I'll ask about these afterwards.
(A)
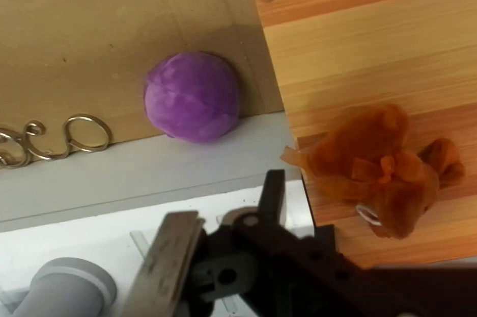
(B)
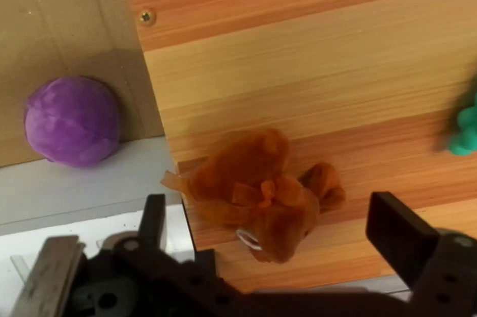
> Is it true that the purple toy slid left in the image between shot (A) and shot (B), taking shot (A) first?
yes
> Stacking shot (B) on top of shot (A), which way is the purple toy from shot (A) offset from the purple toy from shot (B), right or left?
right
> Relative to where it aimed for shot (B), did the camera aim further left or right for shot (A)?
left
